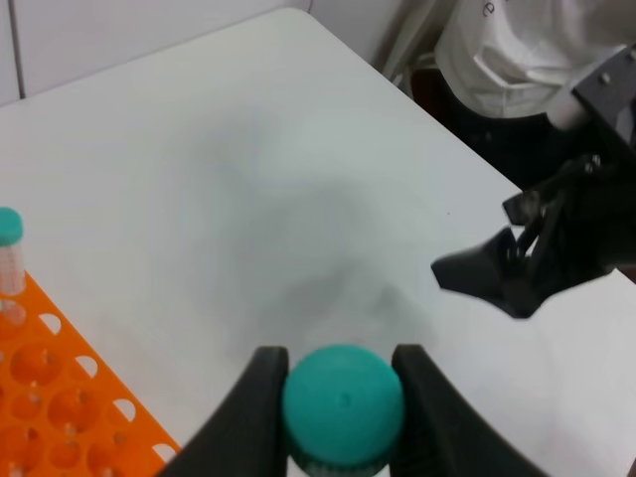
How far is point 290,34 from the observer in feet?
2.12

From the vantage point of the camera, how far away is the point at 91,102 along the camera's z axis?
1.644ft

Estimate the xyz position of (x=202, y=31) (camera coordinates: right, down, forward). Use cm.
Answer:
(-11.5, -19.9, 57.5)

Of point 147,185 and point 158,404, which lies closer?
point 158,404

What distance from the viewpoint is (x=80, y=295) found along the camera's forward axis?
0.40m

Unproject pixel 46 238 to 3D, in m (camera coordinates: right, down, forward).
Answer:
(-0.190, -0.002, 0.418)

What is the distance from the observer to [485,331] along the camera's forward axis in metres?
0.48

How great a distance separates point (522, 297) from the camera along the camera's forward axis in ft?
1.08

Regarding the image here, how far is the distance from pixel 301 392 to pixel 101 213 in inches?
15.04

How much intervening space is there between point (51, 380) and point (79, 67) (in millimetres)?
277

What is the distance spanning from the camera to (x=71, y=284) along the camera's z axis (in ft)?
1.32

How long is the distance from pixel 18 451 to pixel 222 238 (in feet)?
0.66

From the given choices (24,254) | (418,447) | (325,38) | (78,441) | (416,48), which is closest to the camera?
(418,447)

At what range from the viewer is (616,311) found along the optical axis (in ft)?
1.78

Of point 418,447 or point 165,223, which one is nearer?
point 418,447

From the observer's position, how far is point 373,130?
592 mm

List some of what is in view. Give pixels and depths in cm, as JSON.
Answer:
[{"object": "teal cap", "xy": [343, 401], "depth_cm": 9.6}]

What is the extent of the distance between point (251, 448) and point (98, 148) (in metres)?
0.44
